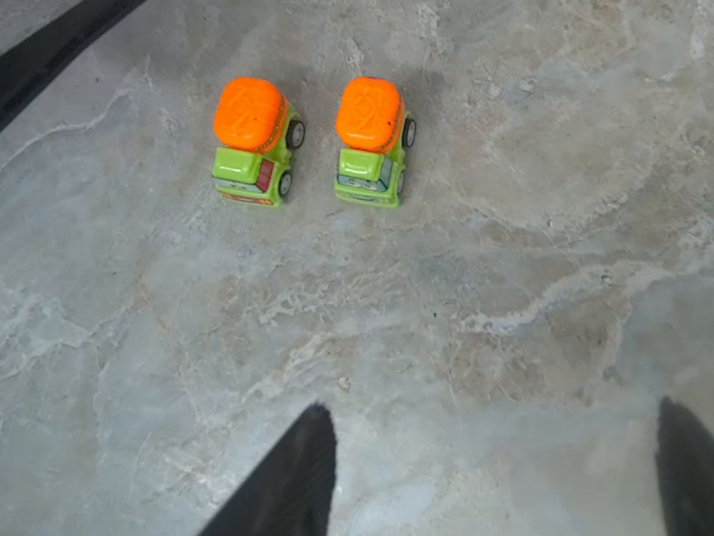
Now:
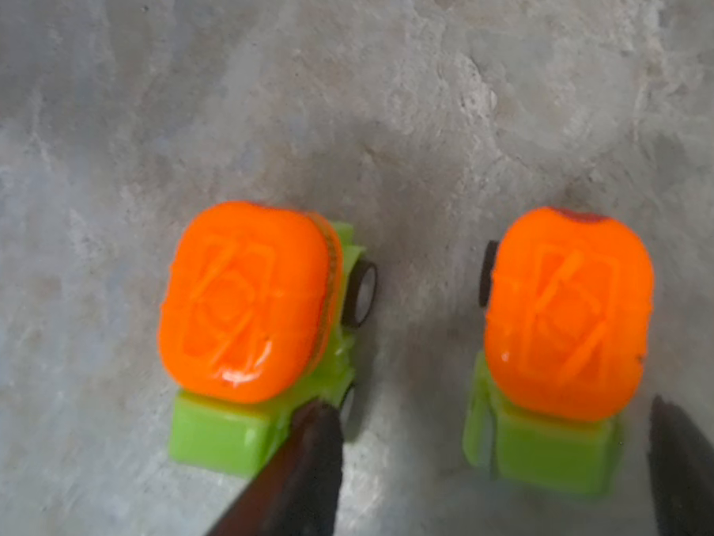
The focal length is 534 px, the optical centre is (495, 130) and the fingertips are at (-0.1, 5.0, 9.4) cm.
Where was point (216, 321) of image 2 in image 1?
[236, 113]
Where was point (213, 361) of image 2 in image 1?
[234, 127]
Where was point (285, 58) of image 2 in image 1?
[269, 40]
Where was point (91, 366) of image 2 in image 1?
[166, 176]
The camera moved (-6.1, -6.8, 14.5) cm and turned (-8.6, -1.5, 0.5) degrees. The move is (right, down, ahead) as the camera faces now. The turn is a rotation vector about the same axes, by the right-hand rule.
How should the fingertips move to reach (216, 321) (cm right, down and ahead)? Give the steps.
In image 1: (236, 113)
Lens distortion: small
Corrected for the turn = (236, 113) rotated by (8.6, 1.5, -0.5) degrees = (249, 35)
Disparity in y = 35 - 321 = -286 px
Pixels from centre = 35 - 130 = -95 px
Depth = (focal length * move down - pixels from centre * move ahead) / disparity = (534 * (-6.8) - (-95) * 14.5) / (-286) = (-3631.2 - (-1377.5)) / (-286) = -2253.7 / (-286) = 7.9 cm
Right of the camera: about -4.1 cm
Down from the camera: about 2.6 cm
Offset = (right, down, depth) - fingertips = (-4.1, 2.6, 7.9) - (-0.1, 5.0, 9.4) = (-4.0, -2.4, -1.5) cm
Between the fingers? no
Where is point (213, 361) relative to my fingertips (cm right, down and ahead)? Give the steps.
In image 1: (234, 127)
Lens distortion: small
Corrected for the turn = (234, 127) rotated by (8.6, 1.5, -0.5) degrees = (248, 49)
Disparity in y = 49 - 361 = -312 px
Pixels from centre = 49 - 130 = -81 px
Depth = (focal length * move down - pixels from centre * move ahead) / disparity = (534 * (-6.8) - (-81) * 14.5) / (-312) = (-3631.2 - (-1174.5)) / (-312) = -2456.7 / (-312) = 7.9 cm
Right of the camera: about -4.1 cm
Down from the camera: about 3.2 cm
Offset = (right, down, depth) - fingertips = (-4.1, 3.2, 7.9) - (-0.1, 5.0, 9.4) = (-4.0, -1.8, -1.5) cm
Between the fingers? no
